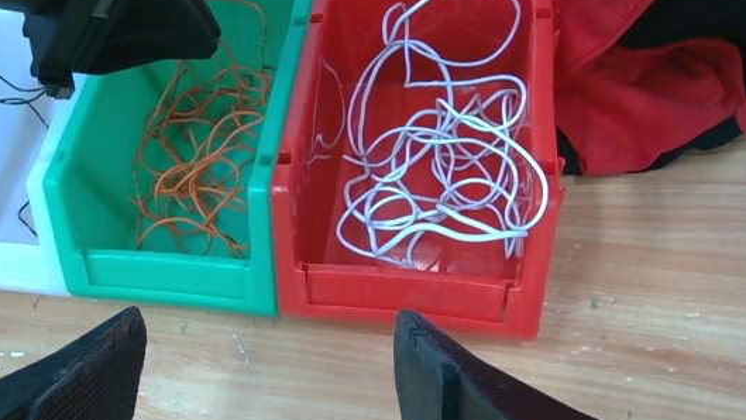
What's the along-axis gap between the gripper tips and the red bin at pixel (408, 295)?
About 80mm along the axis.
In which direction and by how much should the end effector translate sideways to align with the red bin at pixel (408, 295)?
Approximately 57mm to the right.
